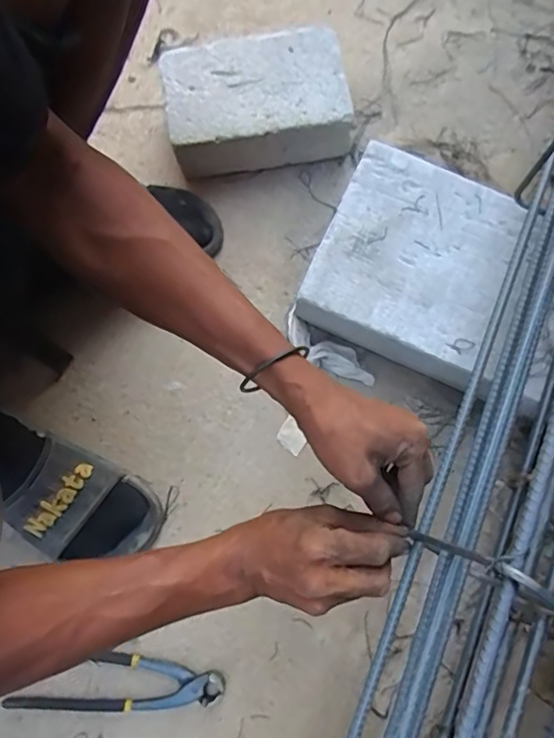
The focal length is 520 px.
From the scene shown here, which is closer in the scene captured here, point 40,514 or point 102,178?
point 102,178

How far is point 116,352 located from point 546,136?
22.70 inches

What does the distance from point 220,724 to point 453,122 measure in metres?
0.715

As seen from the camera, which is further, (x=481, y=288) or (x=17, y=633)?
(x=481, y=288)

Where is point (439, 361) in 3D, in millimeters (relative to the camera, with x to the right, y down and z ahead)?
(163, -8, 515)

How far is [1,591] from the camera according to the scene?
350 mm

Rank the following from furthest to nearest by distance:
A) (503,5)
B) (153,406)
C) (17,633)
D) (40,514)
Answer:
(503,5), (153,406), (40,514), (17,633)

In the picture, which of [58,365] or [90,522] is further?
[58,365]

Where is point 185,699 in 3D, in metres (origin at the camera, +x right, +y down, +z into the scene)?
(-0.088, 0.322, 0.508)

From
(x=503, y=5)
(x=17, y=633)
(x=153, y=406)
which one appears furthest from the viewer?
(x=503, y=5)

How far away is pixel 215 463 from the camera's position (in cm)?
57.0

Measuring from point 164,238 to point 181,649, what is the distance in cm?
40.6

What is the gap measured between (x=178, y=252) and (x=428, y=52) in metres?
0.497

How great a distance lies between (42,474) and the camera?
1.651 ft

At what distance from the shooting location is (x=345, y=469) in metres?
0.357

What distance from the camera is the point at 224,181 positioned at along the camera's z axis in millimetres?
630

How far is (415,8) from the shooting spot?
0.664 m

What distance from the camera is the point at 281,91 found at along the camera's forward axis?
22.49 inches

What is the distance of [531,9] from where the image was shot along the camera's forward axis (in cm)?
65.1

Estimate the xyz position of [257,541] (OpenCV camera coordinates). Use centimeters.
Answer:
(-1.4, 12.5, 37.7)

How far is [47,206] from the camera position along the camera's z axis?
35.1cm

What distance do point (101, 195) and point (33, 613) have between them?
0.277 metres

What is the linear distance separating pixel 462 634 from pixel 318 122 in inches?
21.91
